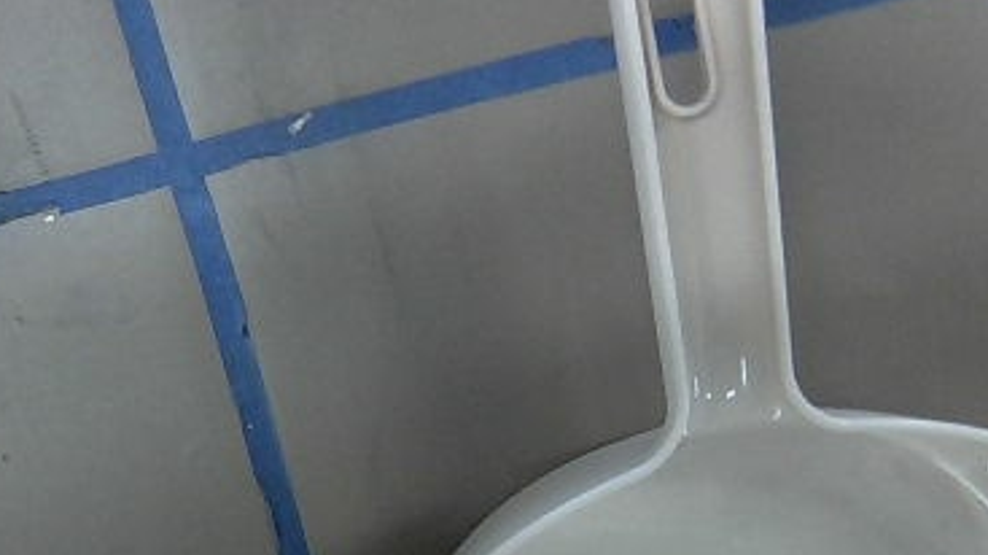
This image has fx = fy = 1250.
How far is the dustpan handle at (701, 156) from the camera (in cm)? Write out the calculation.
Real size ≈ 3.9 cm
Edge pixels: (633, 165), (772, 147)
Size in the image = √((772 − 633)² + (165 − 147)²) = 140 px
Distance = focal length × real size ÷ size in the image = 1250 × 3.9 ÷ 140 = 34.8 cm
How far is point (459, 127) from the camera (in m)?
0.352
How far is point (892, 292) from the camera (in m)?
0.357
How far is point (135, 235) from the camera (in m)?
0.357
